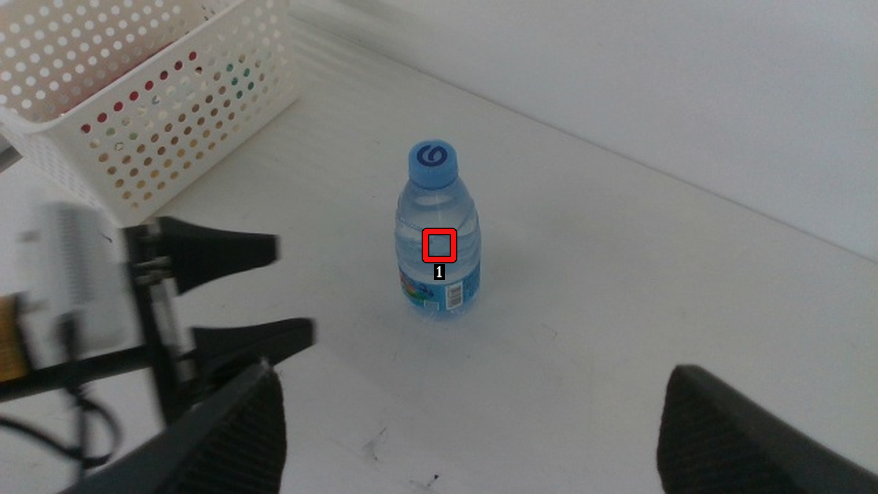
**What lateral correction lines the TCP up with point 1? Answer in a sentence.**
To be in line with point 1, the fingertips should slide 0.7 cm left.

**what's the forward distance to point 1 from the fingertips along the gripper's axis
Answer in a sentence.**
The forward offset of point 1 from the gripper's fingertips along the gripper's axis is 29.8 cm.

